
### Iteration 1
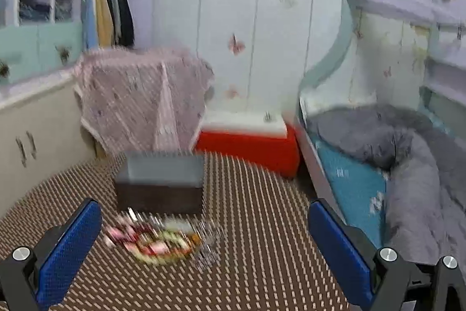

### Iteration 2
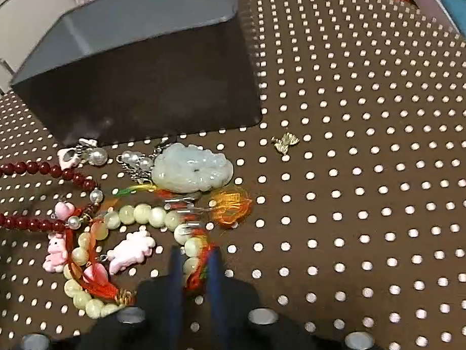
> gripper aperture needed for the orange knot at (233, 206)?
1.9 cm
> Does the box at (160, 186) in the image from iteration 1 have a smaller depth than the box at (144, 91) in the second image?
No
